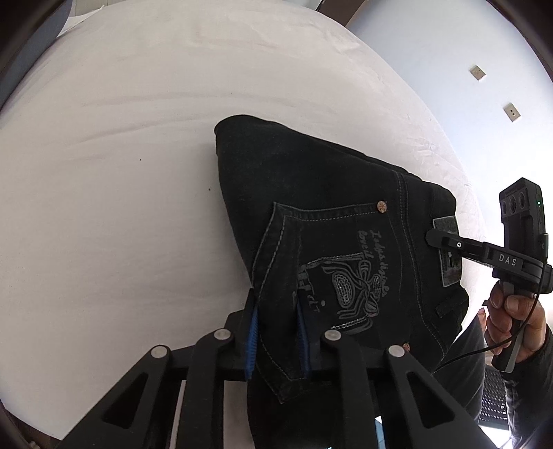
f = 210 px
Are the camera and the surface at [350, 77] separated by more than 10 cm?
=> yes
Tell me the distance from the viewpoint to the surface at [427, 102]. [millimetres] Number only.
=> 439
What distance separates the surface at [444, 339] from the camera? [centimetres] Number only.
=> 13.8
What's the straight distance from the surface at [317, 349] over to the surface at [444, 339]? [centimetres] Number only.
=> 17.0
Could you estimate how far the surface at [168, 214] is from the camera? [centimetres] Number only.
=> 13.5
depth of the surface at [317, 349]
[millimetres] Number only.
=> 74
